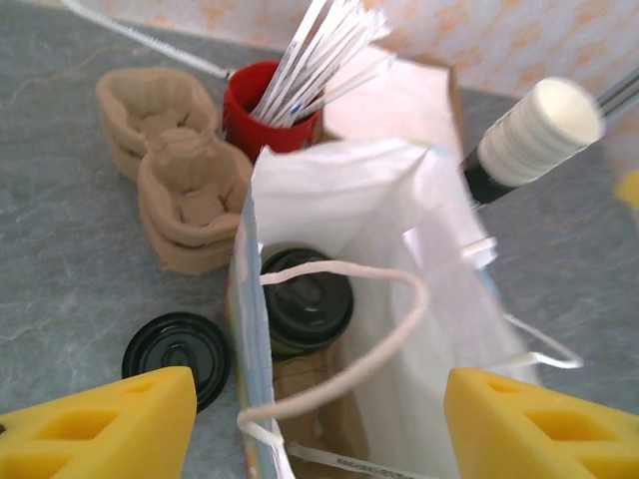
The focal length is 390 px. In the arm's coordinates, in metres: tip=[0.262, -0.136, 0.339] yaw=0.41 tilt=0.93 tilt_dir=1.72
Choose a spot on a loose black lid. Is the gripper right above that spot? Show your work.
Loose black lid: at (178, 355)
Going straight down, the gripper lands at: (259, 401)
Error right in the image ≈ -0.039 m
Error up in the image ≈ 0.048 m
Image right, in the arm's axes = (cos(yaw), sin(yaw)) = (cos(0.41), sin(0.41)) = (0.917, 0.399)
Image up, in the arm's axes = (-sin(yaw), cos(yaw)) = (-0.399, 0.917)
Move = error right * image right + error up * image up = -0.039 * (0.917, 0.399) + 0.048 * (-0.399, 0.917) = (-0.055, 0.028) m
Goal = tip + move = (0.262, -0.136) + (-0.055, 0.028) = (0.207, -0.108) m
Distance to move = sqrt((-0.055)^2 + 0.028^2) = 0.062 m
Lined up (within 0.02 m)? 0.062 >= 0.02, so no
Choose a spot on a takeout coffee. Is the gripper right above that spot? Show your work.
Takeout coffee: at (306, 299)
Going straight down, the gripper lands at: (259, 401)
Error right in the image ≈ 0.056 m
Error up in the image ≈ 0.083 m
Image right, in the arm's axes = (cos(yaw), sin(yaw)) = (cos(0.41), sin(0.41)) = (0.917, 0.399)
Image up, in the arm's axes = (-sin(yaw), cos(yaw)) = (-0.399, 0.917)
Move = error right * image right + error up * image up = 0.056 * (0.917, 0.399) + 0.083 * (-0.399, 0.917) = (0.018, 0.098) m
Goal = tip + move = (0.262, -0.136) + (0.018, 0.098) = (0.280, -0.038) m
Distance to move = sqrt(0.018^2 + 0.098^2) = 0.100 m
Lined up (within 0.02 m)? 0.100 >= 0.02, so no
